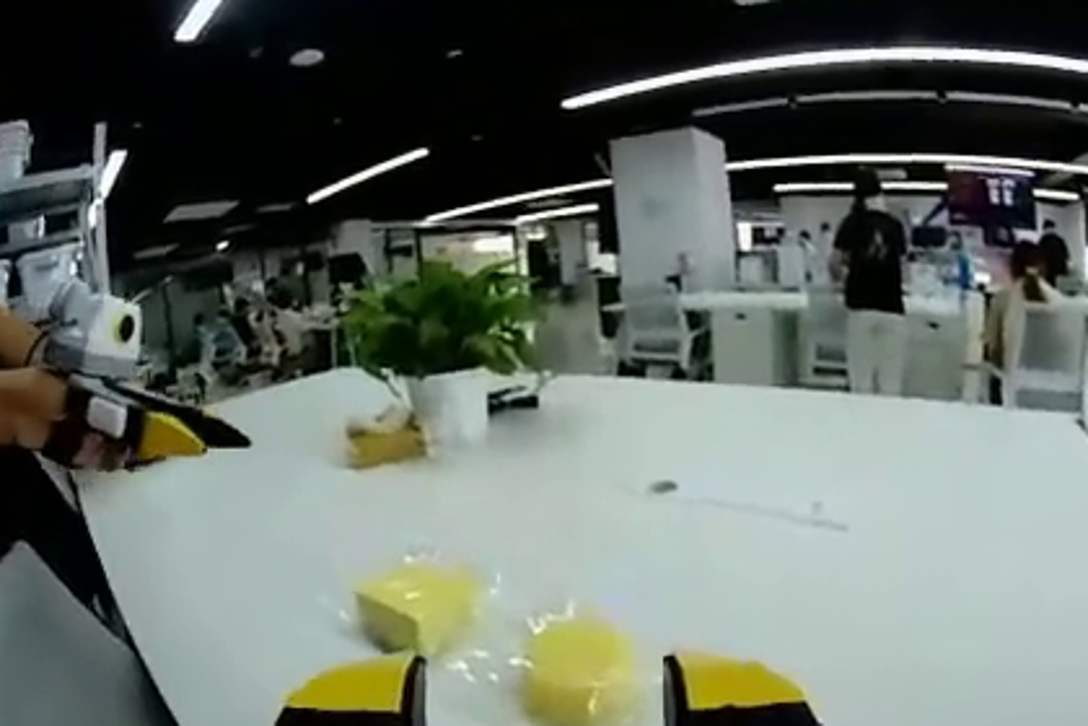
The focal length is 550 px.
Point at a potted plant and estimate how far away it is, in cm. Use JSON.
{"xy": [439, 330], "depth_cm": 87.8}
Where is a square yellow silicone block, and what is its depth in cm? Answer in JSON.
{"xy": [415, 608], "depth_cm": 41.5}
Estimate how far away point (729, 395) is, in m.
1.118
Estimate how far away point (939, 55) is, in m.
2.476
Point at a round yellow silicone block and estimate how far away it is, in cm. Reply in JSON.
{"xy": [581, 662], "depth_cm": 33.8}
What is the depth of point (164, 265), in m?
4.848
